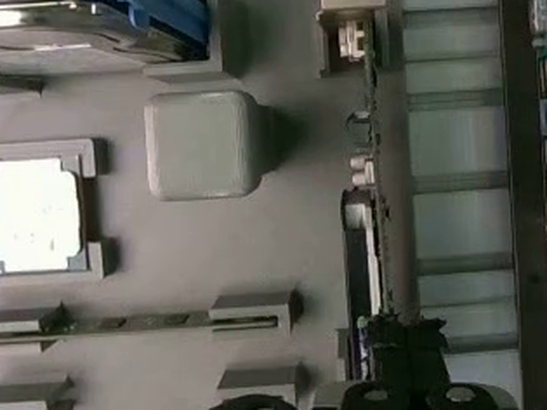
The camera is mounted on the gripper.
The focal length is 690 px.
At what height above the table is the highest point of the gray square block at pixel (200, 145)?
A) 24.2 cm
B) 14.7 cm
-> B
